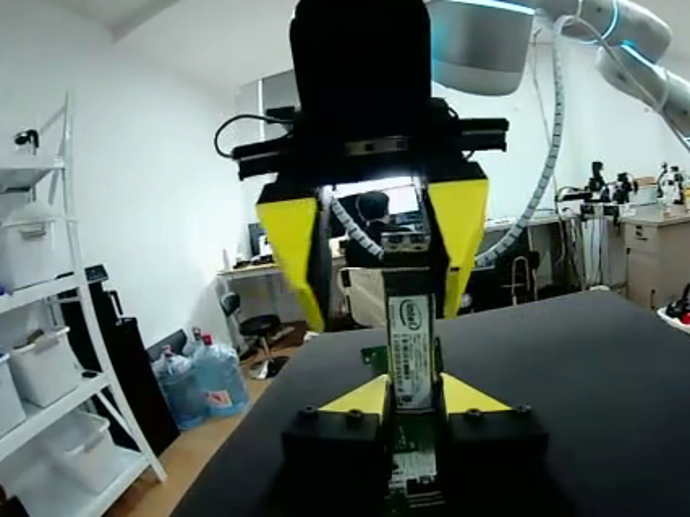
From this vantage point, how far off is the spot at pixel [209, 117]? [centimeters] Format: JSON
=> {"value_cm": 285.5}
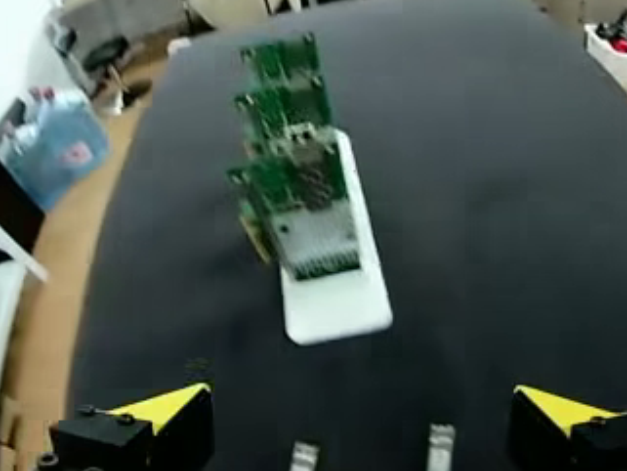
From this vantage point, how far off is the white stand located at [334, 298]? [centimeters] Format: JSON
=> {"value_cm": 32.4}
